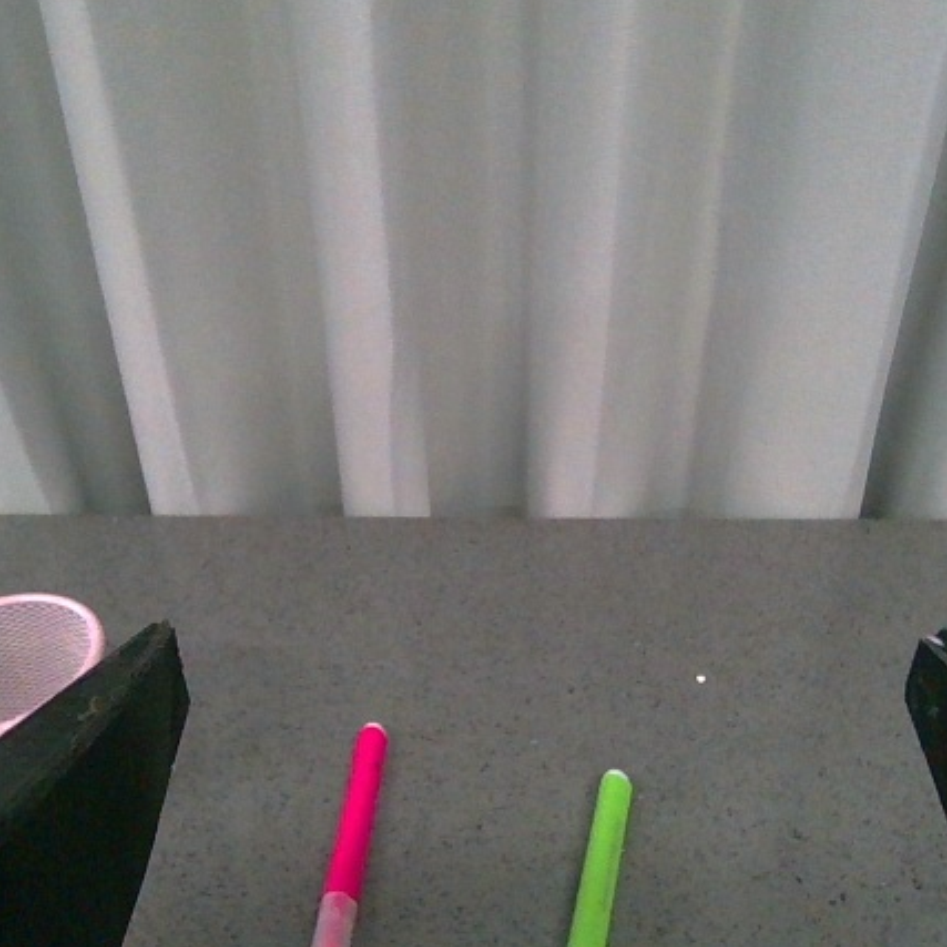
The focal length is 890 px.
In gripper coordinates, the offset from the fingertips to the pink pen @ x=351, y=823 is 2.3 inches left, 11.0 inches down and 7.5 inches forward.
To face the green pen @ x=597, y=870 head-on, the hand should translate 2.0 inches right and 11.0 inches down.
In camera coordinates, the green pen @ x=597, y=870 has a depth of 15.1 inches.
